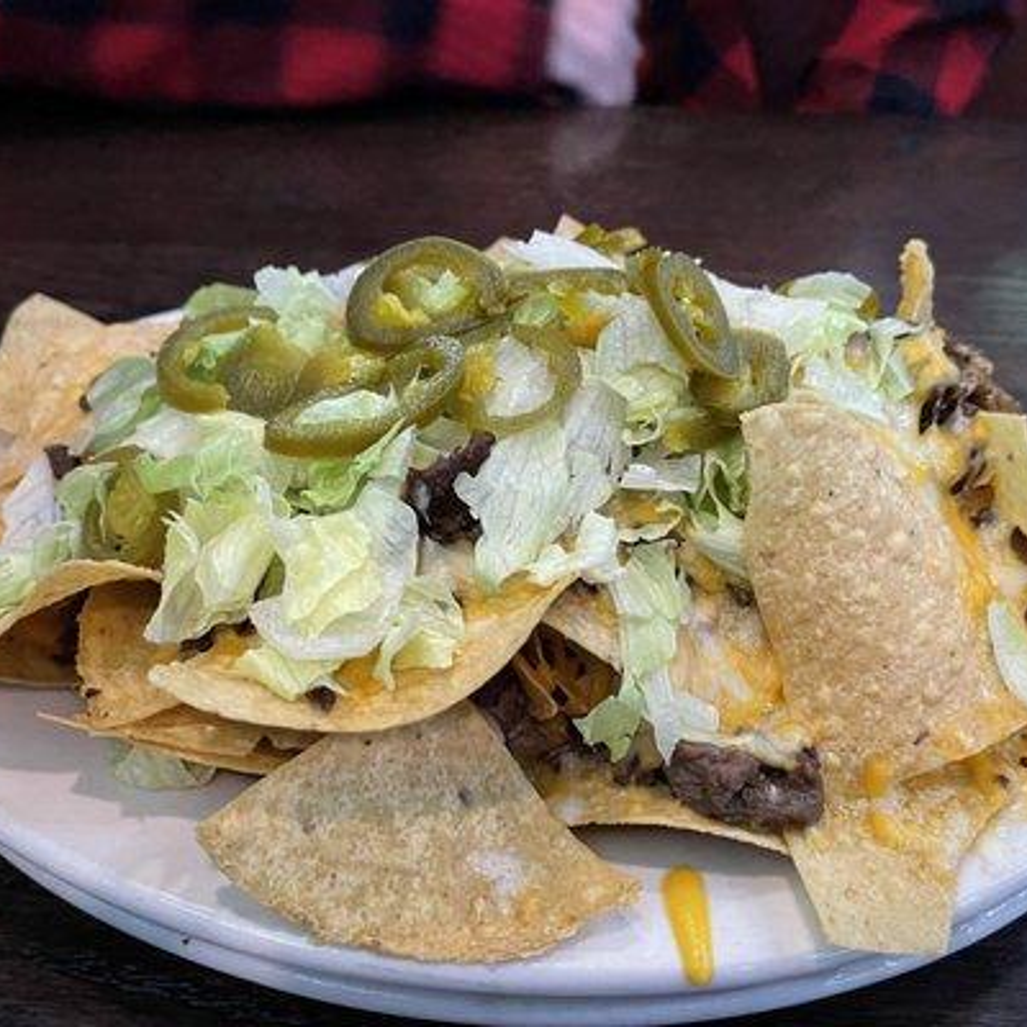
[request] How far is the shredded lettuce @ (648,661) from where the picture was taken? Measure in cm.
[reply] roughly 41 cm
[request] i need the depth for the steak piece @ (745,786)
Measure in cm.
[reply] roughly 40 cm
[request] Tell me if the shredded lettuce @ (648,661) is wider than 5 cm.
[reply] no
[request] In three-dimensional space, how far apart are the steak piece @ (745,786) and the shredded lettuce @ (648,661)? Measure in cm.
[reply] roughly 3 cm
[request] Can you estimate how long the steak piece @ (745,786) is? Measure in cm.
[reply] roughly 3 cm
